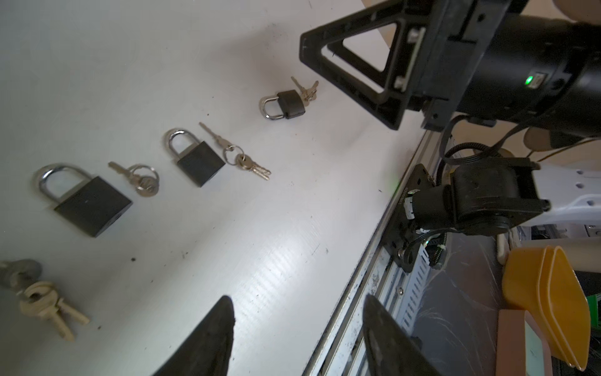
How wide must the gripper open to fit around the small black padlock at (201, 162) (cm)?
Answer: A grasp on the small black padlock at (201, 162) requires a jaw opening of about 3.1 cm.
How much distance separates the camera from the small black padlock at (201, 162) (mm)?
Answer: The small black padlock at (201, 162) is at a depth of 193 mm.
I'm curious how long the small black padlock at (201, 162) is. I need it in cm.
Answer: The span of the small black padlock at (201, 162) along its longest direction is 5.5 cm.
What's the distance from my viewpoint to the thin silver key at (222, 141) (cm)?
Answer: The distance from the camera to the thin silver key at (222, 141) is 21.5 cm.
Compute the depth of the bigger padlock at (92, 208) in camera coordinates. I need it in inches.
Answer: In camera coordinates, the bigger padlock at (92, 208) has a depth of 5.8 in.
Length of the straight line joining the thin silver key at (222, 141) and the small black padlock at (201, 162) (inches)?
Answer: Taking depth into account, the thin silver key at (222, 141) and the small black padlock at (201, 162) are 1.3 in apart.
